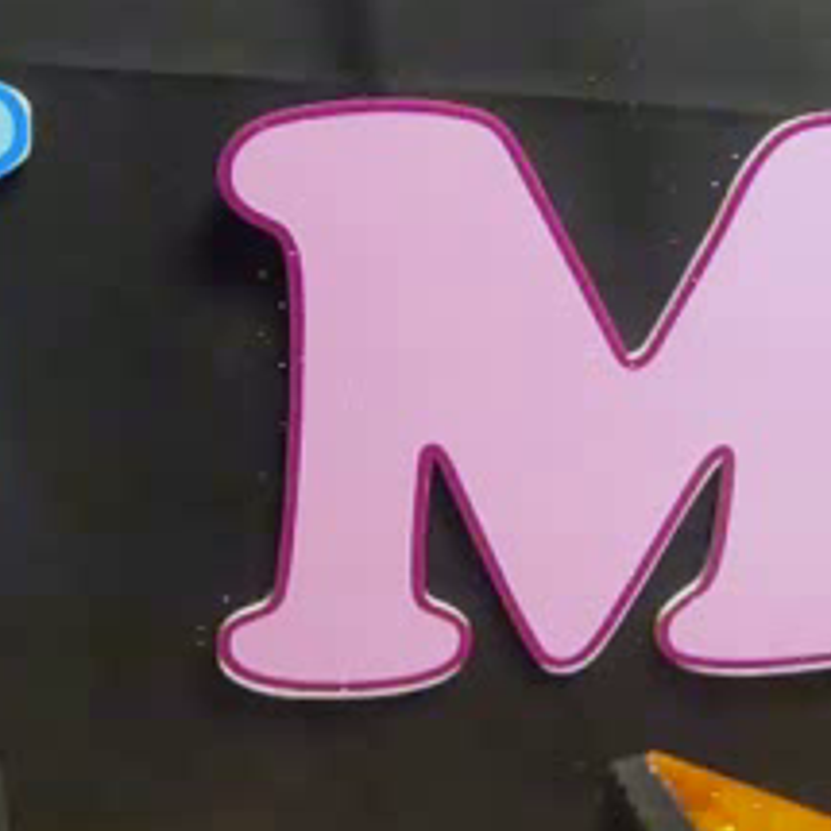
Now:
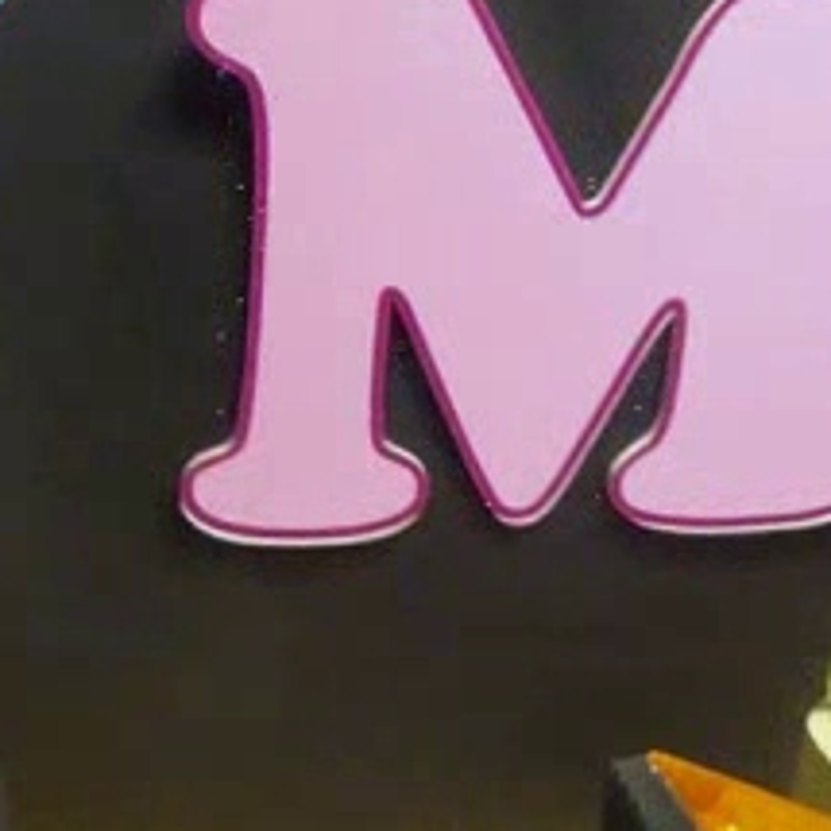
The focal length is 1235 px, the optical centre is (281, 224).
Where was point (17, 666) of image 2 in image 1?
[52, 812]
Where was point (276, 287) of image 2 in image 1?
[314, 443]
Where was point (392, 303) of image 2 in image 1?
[433, 458]
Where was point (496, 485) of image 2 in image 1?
[541, 635]
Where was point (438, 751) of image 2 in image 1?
out of view
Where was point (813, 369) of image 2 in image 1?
out of view
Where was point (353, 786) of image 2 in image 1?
out of view
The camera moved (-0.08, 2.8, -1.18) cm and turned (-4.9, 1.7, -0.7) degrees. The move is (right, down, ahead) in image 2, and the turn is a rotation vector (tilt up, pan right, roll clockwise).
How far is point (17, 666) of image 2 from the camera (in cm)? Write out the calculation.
In image 1: (52, 812)
Lens distortion: too large to triangulate
Depth by eye ≈ 57.2 cm
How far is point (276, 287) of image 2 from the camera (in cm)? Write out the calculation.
In image 1: (314, 443)
Lens distortion: too large to triangulate
Depth by eye ≈ 52.2 cm
